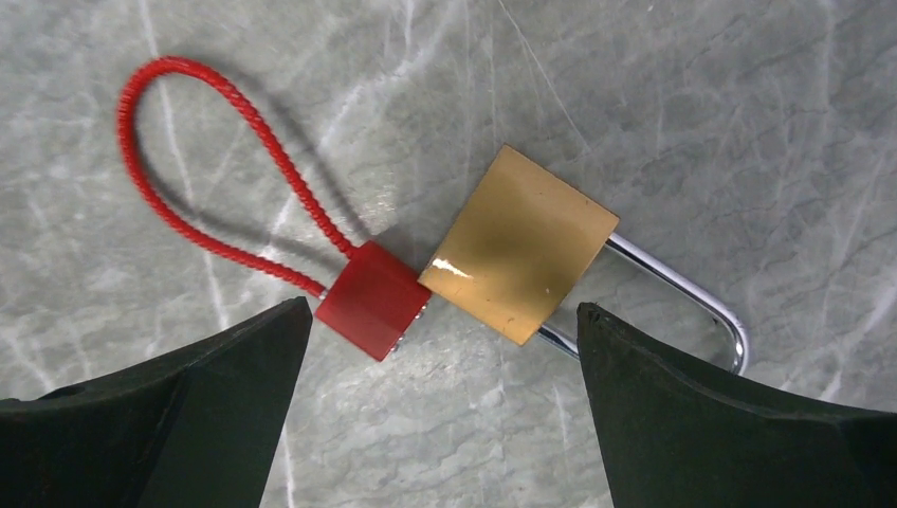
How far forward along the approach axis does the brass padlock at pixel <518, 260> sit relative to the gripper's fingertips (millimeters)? 14 mm
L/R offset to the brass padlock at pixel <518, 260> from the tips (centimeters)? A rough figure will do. right by 3 cm
